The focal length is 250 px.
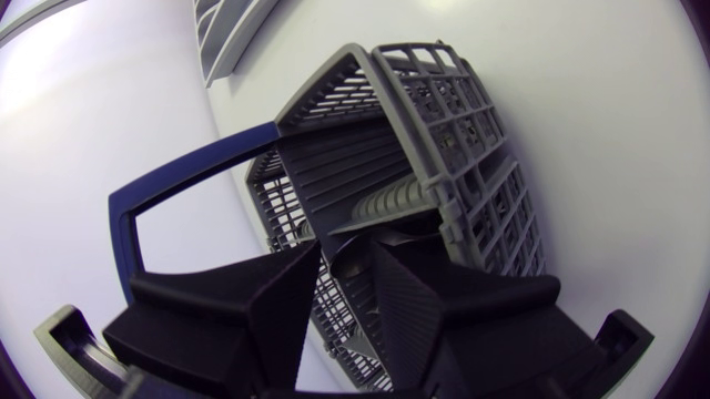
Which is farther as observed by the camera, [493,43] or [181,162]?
[493,43]

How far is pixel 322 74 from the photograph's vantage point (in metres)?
0.089

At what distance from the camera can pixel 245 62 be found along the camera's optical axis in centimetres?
38.9

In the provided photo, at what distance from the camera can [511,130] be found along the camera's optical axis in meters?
0.139

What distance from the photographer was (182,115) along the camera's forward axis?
59.6 centimetres

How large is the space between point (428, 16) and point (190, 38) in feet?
2.767

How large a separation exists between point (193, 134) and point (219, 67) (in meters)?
0.322

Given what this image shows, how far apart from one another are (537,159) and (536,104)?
3.6cm

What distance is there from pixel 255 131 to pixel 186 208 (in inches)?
22.97

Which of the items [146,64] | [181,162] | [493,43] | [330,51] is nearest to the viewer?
[181,162]

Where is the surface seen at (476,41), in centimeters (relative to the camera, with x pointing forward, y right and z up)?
(13.5, 9.0, 9.5)

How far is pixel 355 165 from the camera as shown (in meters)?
0.146

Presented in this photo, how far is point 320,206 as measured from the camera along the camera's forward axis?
12.9 cm

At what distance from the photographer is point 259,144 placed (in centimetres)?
11.5

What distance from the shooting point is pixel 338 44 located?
0.227 metres

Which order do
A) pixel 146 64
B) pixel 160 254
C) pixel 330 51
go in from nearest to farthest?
pixel 330 51 → pixel 160 254 → pixel 146 64

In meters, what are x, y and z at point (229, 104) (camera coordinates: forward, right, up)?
(0.506, -0.260, 0.171)

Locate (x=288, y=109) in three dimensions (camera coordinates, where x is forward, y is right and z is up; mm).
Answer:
(112, -26, 33)

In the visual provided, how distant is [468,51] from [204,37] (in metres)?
0.472

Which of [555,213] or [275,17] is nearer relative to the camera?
[555,213]

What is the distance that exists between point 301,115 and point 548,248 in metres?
0.192

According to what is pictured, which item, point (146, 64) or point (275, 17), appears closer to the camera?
point (275, 17)

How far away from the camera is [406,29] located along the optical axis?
17.0 centimetres
